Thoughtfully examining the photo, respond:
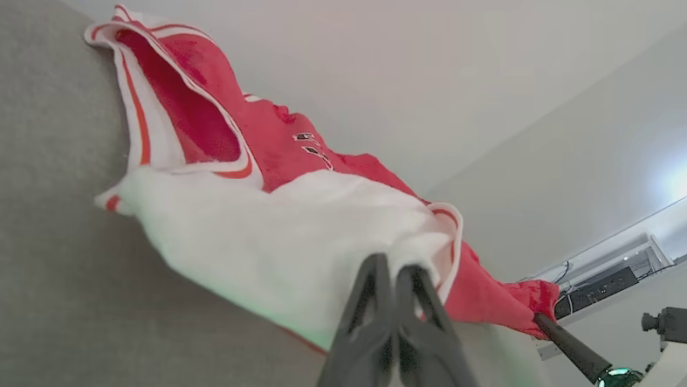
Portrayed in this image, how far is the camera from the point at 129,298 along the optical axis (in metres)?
0.175

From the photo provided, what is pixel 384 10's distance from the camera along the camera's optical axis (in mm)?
465

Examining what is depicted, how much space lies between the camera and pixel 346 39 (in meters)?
0.482

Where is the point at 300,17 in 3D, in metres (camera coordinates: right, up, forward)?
(-0.043, 0.179, 0.447)

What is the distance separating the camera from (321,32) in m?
0.469

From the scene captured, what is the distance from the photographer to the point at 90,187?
0.195m

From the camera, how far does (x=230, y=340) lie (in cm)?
19.7

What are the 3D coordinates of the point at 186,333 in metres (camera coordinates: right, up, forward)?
(-0.064, -0.057, 0.183)

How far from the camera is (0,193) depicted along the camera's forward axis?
166mm

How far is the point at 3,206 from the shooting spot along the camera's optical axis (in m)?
0.164

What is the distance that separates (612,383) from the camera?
1.478ft

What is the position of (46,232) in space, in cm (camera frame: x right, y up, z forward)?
(-10.8, -1.4, 16.9)
